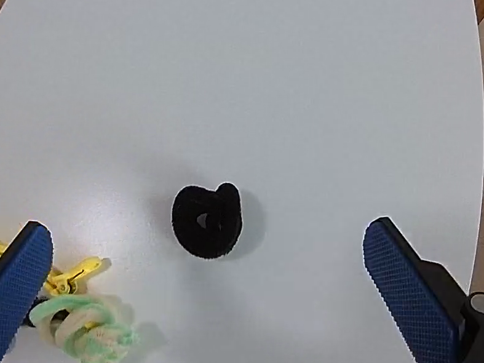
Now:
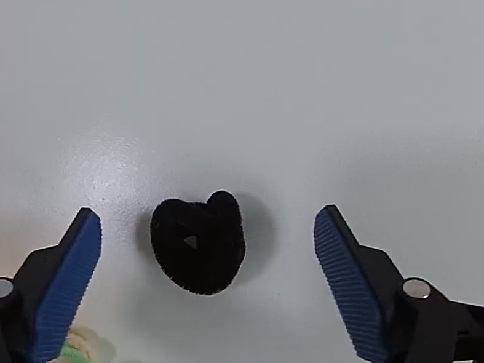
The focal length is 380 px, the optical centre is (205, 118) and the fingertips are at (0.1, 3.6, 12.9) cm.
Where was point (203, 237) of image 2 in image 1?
[211, 216]
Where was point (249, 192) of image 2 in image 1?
[247, 190]
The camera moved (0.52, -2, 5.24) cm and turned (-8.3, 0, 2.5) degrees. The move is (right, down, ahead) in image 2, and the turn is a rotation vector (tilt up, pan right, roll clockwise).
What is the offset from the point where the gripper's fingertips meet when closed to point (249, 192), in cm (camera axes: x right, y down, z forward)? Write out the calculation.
In image 1: (247, 190)
Lens distortion: small
Without the rotation = (247, 190) rotated by (8.3, 0, -2.5) degrees = (248, 132)
Disparity in y = 132 - 192 = -60 px
Pixels from centre = 132 - 118 = 14 px
Depth = (focal length * move down - pixels from centre * move ahead) / disparity = (380 * (-2) - 14 * 5.24) / (-60) = (-760 - 73.36) / (-60) = -833.36 / (-60) = 13.9 cm
Right of the camera = (x - centre x) * depth / focal length = (249 - 205) * 13.9 / 380 = 1.6 cm
Down from the camera = (y - centre y) * depth / focal length = (192 - 118) * 13.9 / 380 = 2.7 cm
From the fingertips = (right, down, depth) - fingertips = (1.6, 2.7, 13.9) - (0.1, 3.6, 12.9) = (1.5, -0.9, 1.0) cm
Between the fingers? maybe
